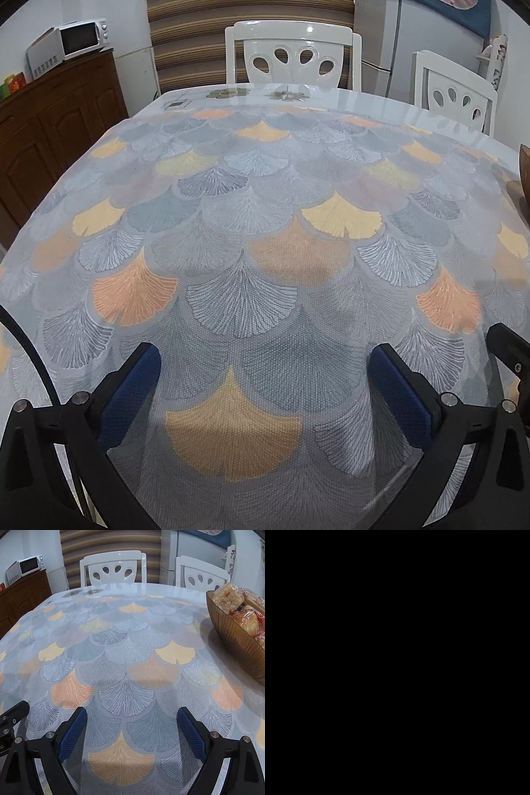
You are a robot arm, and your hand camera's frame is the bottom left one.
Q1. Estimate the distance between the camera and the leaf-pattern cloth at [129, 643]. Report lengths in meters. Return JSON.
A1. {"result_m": 0.177}

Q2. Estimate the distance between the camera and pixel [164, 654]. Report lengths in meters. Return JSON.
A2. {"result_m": 0.162}

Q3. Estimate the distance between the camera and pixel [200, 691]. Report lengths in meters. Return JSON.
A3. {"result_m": 0.124}

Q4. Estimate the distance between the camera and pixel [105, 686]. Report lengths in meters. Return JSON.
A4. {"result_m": 0.132}

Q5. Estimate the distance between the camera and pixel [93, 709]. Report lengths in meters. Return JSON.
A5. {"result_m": 0.114}

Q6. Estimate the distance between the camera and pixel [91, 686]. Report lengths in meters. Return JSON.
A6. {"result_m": 0.132}

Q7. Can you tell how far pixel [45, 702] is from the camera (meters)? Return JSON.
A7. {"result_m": 0.116}

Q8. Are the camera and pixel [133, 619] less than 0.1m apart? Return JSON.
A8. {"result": false}

